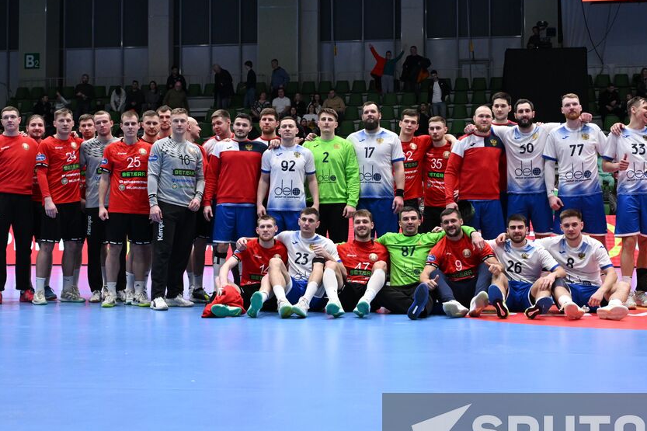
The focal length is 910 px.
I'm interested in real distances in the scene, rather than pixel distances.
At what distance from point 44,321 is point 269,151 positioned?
3081mm

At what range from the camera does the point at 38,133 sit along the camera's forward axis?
11204 mm

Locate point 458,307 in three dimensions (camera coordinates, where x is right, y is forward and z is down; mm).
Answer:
(1374, 9251, 938)

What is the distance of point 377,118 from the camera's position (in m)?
10.4

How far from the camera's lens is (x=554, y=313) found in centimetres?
970

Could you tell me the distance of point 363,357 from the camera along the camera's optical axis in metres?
6.51

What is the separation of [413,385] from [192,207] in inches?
208

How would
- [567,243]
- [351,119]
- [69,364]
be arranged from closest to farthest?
[69,364]
[567,243]
[351,119]

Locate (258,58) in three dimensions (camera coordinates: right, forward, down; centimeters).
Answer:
(-192, 2671, -462)

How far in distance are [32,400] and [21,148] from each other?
20.4 feet

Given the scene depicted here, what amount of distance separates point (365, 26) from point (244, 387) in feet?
72.8

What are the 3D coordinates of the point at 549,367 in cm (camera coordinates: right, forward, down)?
(147, 592, 99)

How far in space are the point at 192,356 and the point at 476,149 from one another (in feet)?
15.7

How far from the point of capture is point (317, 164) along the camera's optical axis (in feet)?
34.8

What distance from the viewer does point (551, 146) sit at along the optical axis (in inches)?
398

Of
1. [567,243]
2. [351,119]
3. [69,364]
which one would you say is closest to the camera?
[69,364]

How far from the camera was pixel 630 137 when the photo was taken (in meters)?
10.1

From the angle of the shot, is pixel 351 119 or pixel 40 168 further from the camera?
pixel 351 119

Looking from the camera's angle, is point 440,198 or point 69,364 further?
point 440,198

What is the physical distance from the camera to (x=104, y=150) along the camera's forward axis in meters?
10.6

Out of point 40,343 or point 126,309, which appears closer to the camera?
point 40,343

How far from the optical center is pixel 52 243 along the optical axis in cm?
1096

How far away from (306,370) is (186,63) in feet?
75.2
